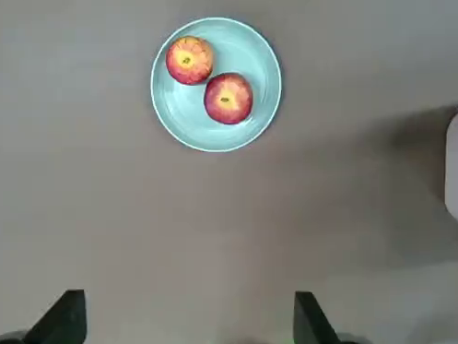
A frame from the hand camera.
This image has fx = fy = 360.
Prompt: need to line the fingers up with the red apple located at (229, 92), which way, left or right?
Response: Right.

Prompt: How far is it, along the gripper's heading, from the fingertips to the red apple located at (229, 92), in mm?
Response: 365 millimeters.

